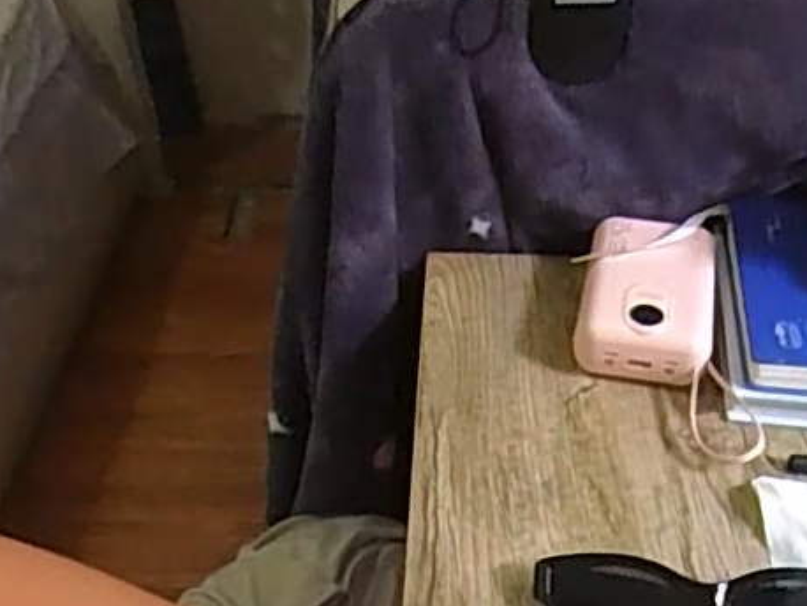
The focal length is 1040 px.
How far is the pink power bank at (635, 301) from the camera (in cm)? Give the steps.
Edges: (642, 219), (642, 382)
Real span ≈ 9.0 cm
Apparent span = 382 − 219 = 163 px
Depth = focal length × real span ÷ apparent span = 1040 × 9.0 ÷ 163 = 57.4 cm
